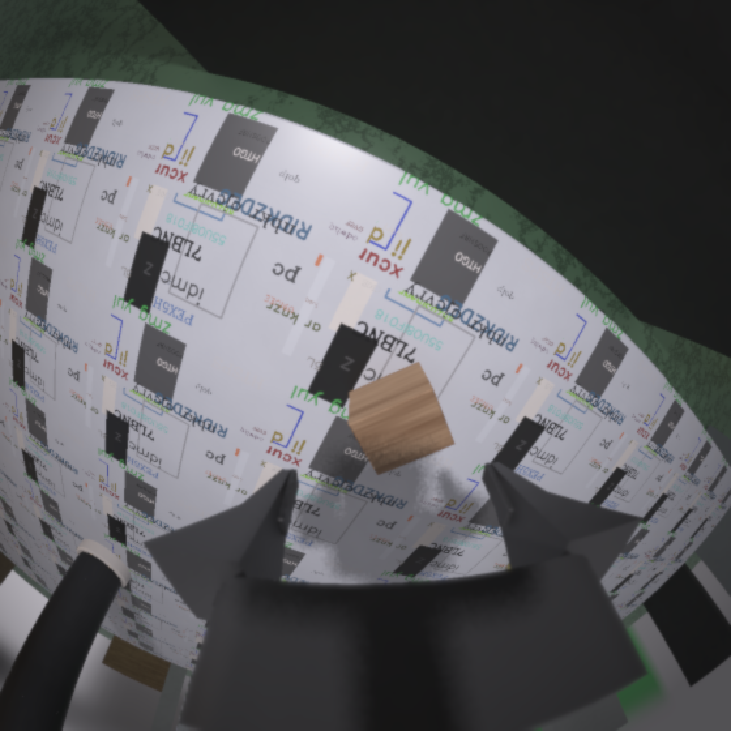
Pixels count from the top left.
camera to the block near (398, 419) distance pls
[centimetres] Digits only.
18.2
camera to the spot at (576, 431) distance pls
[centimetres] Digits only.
24.6
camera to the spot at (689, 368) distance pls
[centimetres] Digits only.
97.6
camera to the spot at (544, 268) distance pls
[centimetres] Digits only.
19.9
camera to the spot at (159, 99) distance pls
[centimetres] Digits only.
14.7
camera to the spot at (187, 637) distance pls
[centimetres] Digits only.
39.1
